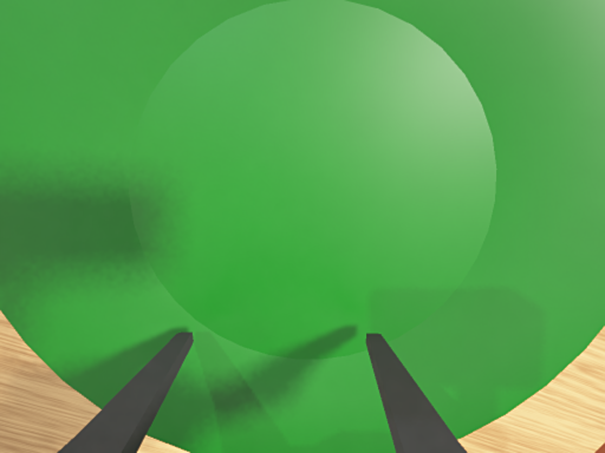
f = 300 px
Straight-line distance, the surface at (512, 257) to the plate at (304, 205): eight centimetres.
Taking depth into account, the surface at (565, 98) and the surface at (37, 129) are seventeen centimetres apart.
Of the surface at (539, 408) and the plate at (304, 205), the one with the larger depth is the surface at (539, 408).
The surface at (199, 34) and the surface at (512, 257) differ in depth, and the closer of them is the surface at (199, 34).
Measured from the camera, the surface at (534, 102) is ten centimetres away.
